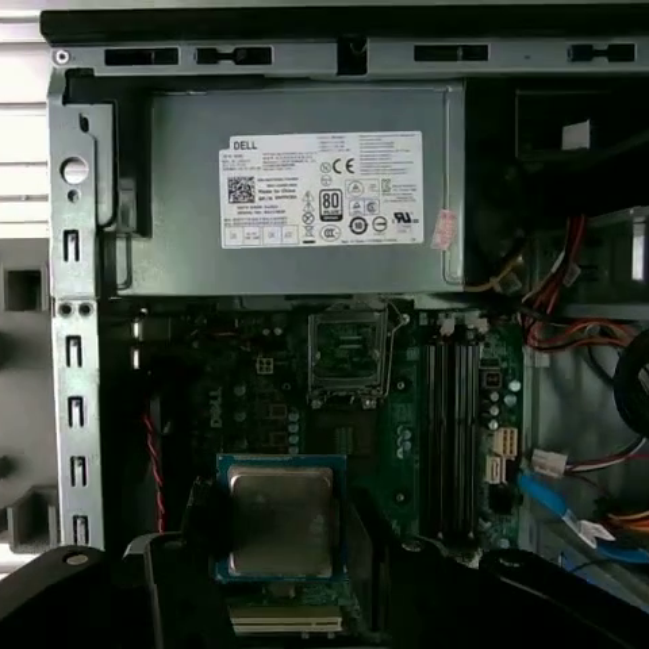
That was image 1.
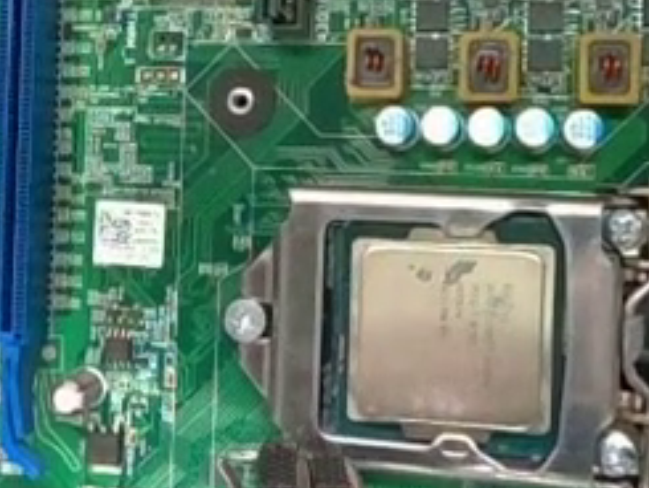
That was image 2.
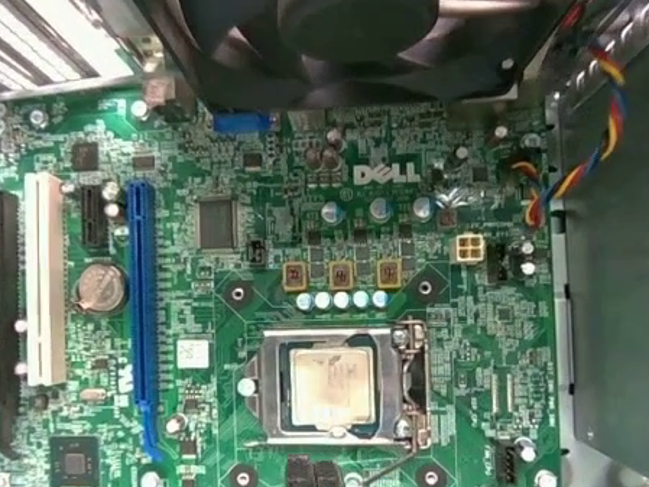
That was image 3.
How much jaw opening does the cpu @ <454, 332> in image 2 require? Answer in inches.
about 1.3 in
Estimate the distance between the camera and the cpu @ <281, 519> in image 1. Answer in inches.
about 6.0 in
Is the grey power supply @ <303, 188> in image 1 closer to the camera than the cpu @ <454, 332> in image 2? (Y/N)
N
